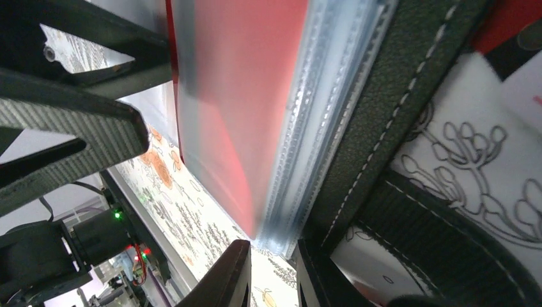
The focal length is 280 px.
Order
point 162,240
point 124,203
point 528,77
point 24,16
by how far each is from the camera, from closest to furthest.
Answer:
point 528,77 → point 24,16 → point 162,240 → point 124,203

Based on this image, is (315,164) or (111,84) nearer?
(315,164)

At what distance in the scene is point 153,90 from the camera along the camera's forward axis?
0.489 feet

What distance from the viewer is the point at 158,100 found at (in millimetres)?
149

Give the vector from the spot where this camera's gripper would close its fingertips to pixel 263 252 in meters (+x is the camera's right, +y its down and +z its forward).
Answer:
(-0.006, 0.012, 0.036)

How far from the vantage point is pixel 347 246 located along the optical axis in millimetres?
84

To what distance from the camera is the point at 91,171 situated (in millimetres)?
85

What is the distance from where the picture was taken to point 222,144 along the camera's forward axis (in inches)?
3.89

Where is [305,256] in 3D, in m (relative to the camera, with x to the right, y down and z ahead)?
(0.010, 0.030, 0.081)

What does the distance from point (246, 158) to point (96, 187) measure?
0.49 meters

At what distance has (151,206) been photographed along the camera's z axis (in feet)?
0.94

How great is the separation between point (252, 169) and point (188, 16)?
2.03 inches

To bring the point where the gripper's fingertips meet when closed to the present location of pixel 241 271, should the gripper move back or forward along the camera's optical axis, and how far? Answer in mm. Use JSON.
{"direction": "back", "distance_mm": 20}

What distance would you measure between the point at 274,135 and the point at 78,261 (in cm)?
36.8

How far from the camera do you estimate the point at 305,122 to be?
0.217ft

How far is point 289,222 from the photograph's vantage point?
8.9 centimetres

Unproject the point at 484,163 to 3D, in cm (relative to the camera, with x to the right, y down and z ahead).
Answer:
(3.8, 0.1, 4.9)

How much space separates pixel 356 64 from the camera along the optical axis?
0.05 meters

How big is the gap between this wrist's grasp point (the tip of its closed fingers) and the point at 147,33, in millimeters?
90

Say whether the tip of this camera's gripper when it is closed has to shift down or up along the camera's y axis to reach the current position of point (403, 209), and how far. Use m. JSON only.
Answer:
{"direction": "up", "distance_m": 0.022}

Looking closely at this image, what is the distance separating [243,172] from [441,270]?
6.3 cm

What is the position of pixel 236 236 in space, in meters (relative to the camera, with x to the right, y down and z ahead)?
(-0.020, 0.044, 0.149)

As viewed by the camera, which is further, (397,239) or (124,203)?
(124,203)

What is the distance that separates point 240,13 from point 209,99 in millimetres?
33

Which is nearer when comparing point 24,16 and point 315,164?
point 315,164

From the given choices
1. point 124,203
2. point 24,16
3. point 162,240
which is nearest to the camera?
point 24,16
